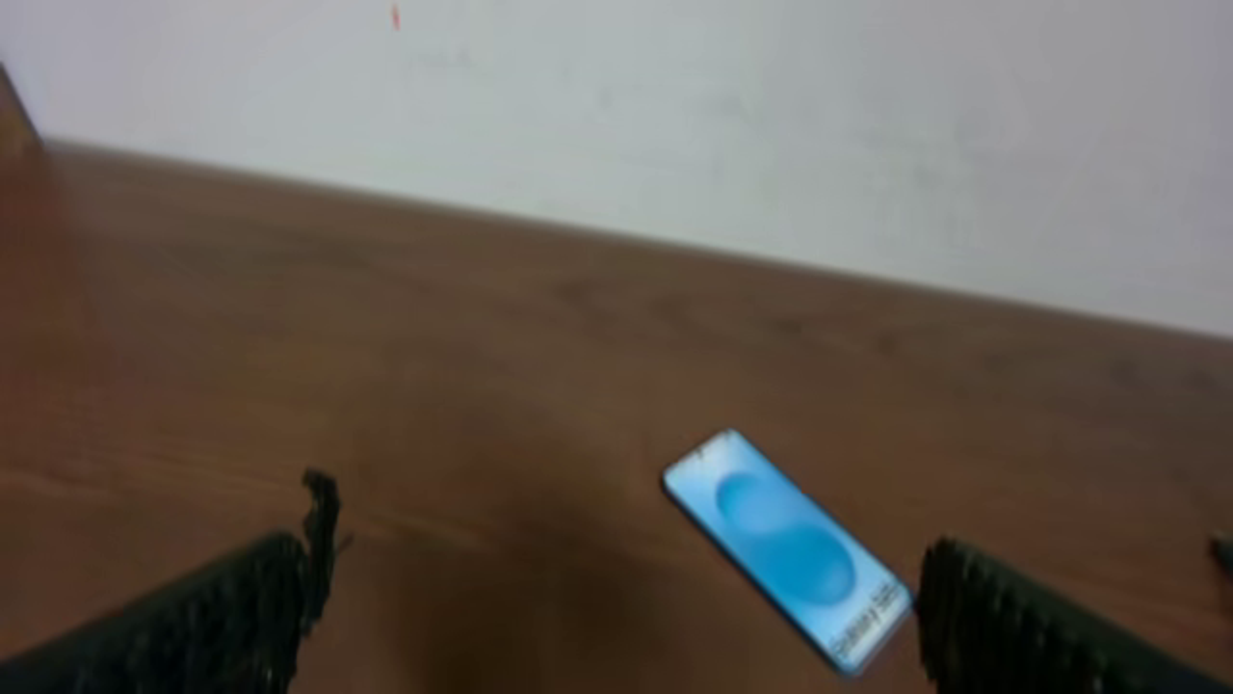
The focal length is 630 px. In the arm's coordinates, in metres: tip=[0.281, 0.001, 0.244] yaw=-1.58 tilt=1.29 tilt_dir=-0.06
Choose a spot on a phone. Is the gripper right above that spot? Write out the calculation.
Phone: pixel (840, 596)
Going straight down, the gripper lands: below the picture
Error right in the picture ~ 0.175 m
Error up in the picture ~ 0.127 m
Picture right, in the arm's axes = (cos(yaw), sin(yaw)) = (cos(-1.58), sin(-1.58)) = (-0.009, -1.000)
Picture up, in the arm's axes = (-sin(yaw), cos(yaw)) = (1.000, -0.009)
Move = error right * picture right + error up * picture up = 0.175 * (-0.009, -1.000) + 0.127 * (1.000, -0.009) = (0.125, -0.176) m
Target = tip + move = (0.281, 0.001) + (0.125, -0.176) = (0.406, -0.175) m
Length of the move = sqrt(0.125**2 + (-0.176)**2) = 0.216 m
Lined up (within 0.02 m)? 0.216 >= 0.02, so no
